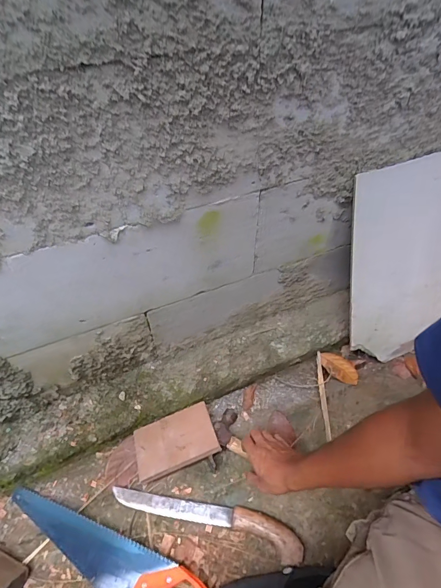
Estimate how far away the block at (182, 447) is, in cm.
71.7
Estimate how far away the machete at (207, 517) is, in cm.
64.3
